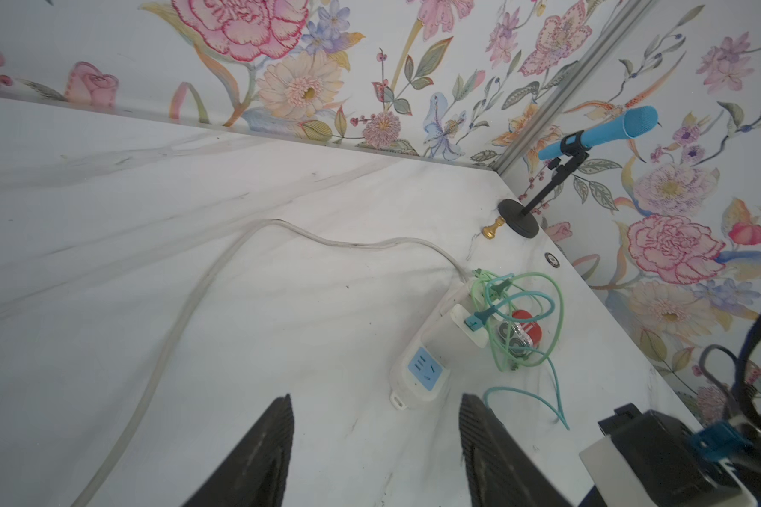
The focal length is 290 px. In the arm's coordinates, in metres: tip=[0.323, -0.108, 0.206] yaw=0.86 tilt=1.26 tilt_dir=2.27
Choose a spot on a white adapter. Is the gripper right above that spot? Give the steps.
White adapter: pixel (444, 343)
Spot straight below the gripper: (271, 487)
Error right in the picture ≈ 0.145 m
Error up in the picture ≈ 0.117 m
Picture right, in the arm's axes = (cos(yaw), sin(yaw)) = (cos(0.86), sin(0.86)) = (0.652, 0.758)
Picture up, in the arm's axes = (-sin(yaw), cos(yaw)) = (-0.758, 0.652)
Move = error right * picture right + error up * picture up = 0.145 * (0.652, 0.758) + 0.117 * (-0.758, 0.652) = (0.006, 0.186) m
Goal = tip + move = (0.323, -0.108) + (0.006, 0.186) = (0.329, 0.078) m
Distance to move = sqrt(0.006^2 + 0.186^2) = 0.186 m
Lined up (within 0.02 m)? 0.186 >= 0.02, so no
